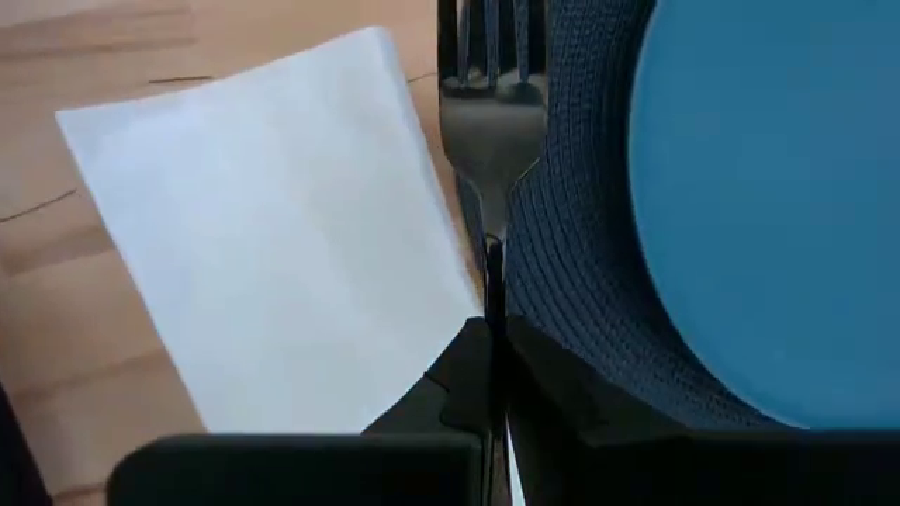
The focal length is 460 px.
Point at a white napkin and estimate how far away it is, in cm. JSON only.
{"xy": [258, 173], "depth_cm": 17.9}
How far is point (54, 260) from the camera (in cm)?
17.6
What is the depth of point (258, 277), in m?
0.188
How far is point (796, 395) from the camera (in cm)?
22.9
